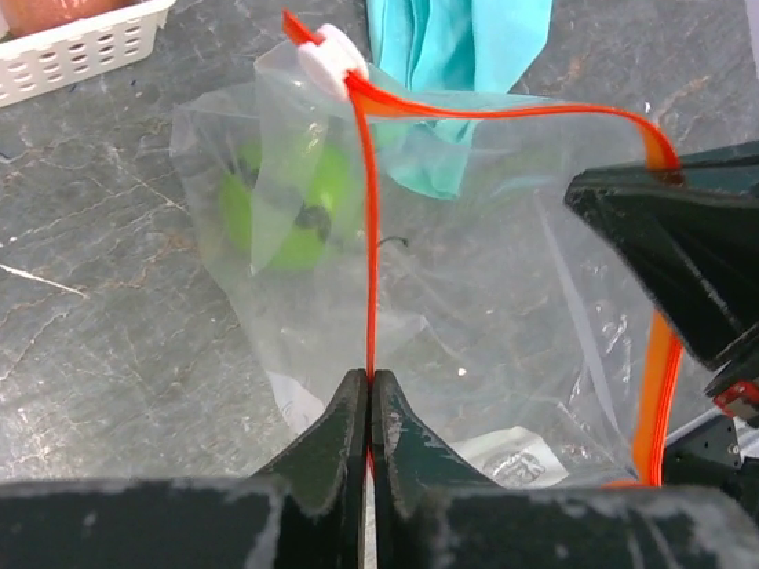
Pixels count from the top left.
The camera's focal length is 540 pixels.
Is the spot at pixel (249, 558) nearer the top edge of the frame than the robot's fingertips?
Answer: No.
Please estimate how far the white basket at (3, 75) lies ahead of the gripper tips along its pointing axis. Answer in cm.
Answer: 17.7 cm in the pointing direction.
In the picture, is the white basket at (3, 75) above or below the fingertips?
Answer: The white basket at (3, 75) appears above the fingertips in the picture.
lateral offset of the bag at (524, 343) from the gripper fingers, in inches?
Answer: Around 5.1 in to the right.
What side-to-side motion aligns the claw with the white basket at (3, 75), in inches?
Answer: Maybe 7.1 in to the left.
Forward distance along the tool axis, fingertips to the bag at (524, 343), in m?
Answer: That'd be 0.190 m.
